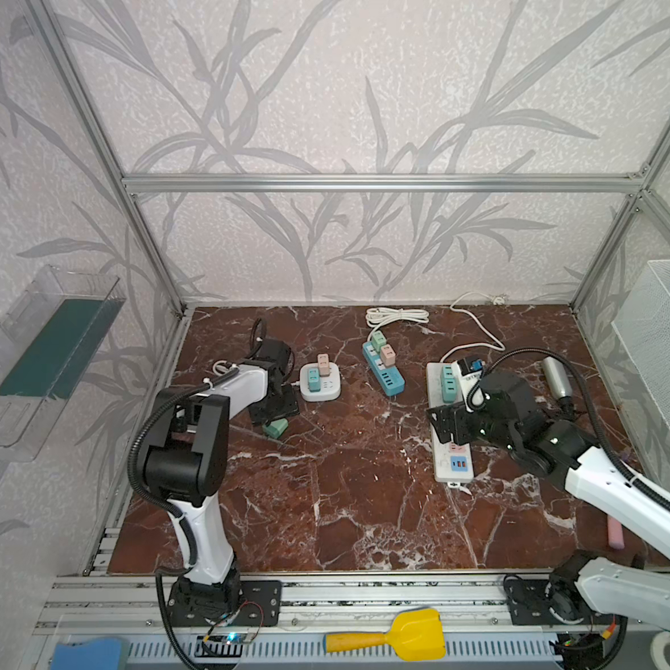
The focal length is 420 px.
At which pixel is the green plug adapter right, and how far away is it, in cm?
(379, 340), 107.0 cm
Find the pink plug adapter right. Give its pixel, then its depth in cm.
(388, 355), 103.8 cm
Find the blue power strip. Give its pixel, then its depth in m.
(388, 379), 1.048 m
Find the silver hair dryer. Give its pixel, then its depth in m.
(558, 380), 1.043 m
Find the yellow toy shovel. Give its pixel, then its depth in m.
(416, 634), 0.716 m
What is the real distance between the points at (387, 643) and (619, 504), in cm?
47.1
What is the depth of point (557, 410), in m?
1.021
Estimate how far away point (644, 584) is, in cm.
55.4
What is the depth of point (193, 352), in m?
1.144
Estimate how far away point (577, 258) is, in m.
1.175
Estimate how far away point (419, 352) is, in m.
1.139
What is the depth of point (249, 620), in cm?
73.6
